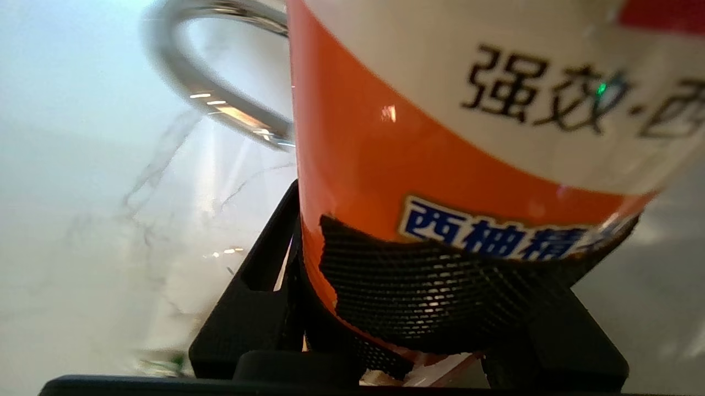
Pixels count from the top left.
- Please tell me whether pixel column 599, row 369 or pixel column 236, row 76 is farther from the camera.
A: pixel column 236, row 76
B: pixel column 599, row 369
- A
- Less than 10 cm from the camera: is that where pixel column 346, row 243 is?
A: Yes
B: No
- A
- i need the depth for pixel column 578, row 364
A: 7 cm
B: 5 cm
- A
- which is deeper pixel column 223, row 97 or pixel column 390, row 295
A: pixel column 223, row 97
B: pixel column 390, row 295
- A
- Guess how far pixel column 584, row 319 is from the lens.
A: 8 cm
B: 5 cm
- A
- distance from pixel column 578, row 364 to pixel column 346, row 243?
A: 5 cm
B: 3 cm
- A
